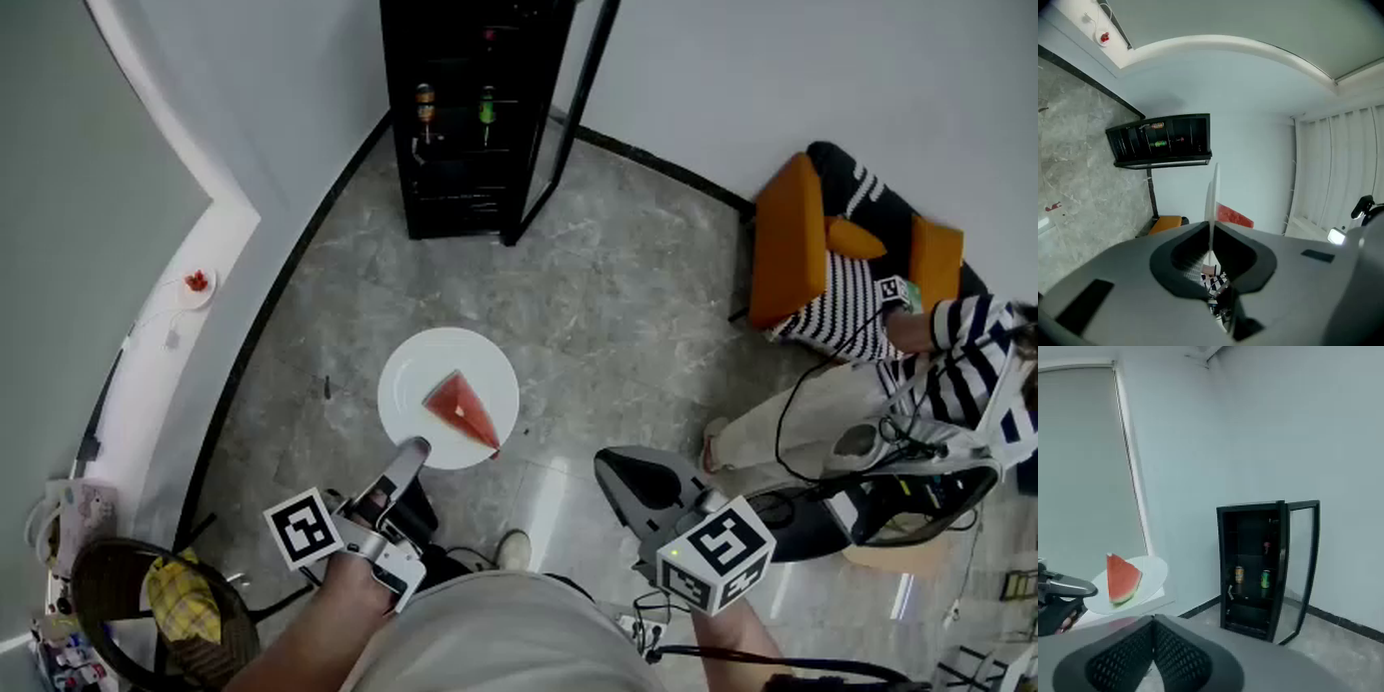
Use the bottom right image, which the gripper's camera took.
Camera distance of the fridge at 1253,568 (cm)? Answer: Maybe 107.9 cm.
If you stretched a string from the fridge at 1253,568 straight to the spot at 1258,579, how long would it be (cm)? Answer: Around 8.1 cm.
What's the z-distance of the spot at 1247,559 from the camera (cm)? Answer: Looks like 109.4 cm.
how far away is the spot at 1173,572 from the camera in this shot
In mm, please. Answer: Estimated at 1168 mm.
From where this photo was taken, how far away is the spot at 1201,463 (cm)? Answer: Approximately 126.4 cm.
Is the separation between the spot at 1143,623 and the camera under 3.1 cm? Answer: no
